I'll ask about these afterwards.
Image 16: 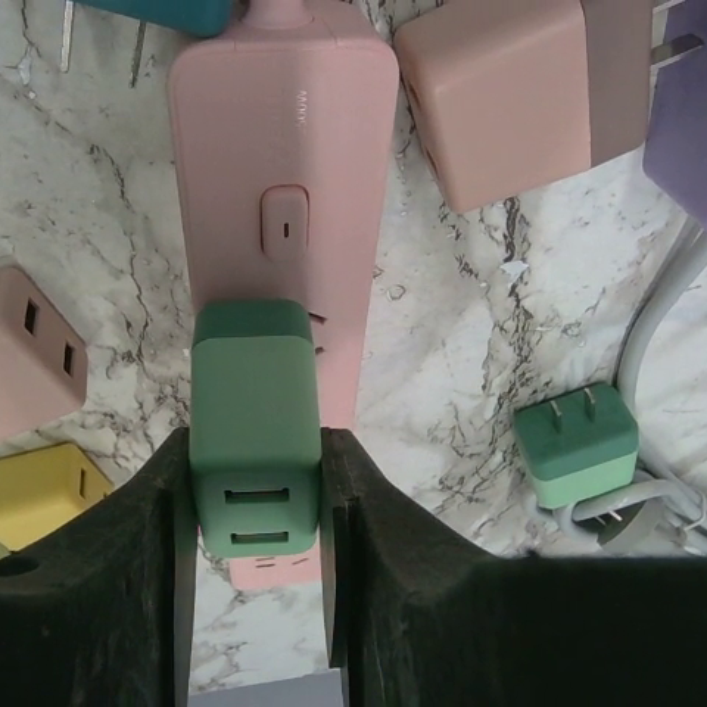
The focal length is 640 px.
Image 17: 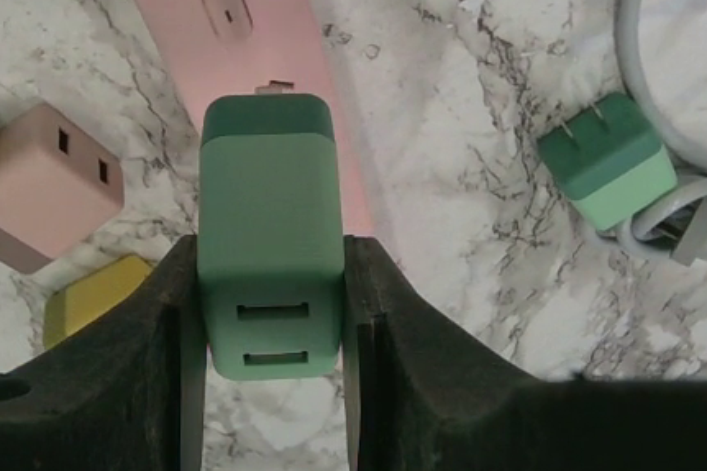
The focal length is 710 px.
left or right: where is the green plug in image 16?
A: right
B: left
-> A
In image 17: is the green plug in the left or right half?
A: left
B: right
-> B
